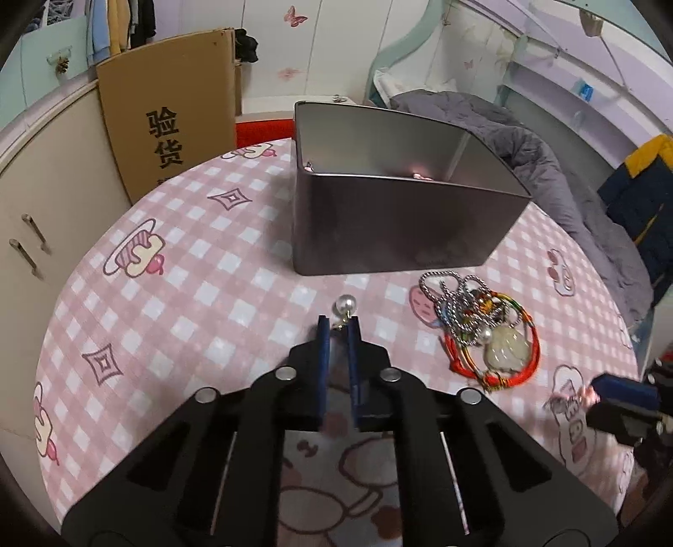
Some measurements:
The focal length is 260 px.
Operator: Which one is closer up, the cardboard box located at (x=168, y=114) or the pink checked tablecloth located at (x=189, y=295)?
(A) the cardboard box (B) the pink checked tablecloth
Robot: (B)
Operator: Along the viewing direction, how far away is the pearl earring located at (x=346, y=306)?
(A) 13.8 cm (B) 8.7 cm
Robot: (A)
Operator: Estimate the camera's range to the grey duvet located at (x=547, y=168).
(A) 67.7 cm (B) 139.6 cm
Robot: (A)
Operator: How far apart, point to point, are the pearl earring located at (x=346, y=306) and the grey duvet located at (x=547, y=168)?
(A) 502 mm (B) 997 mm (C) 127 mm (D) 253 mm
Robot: (B)
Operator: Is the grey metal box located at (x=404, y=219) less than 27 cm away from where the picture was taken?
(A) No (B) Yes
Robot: (B)
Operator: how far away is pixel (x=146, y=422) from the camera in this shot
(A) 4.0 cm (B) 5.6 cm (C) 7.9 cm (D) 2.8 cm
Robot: (C)
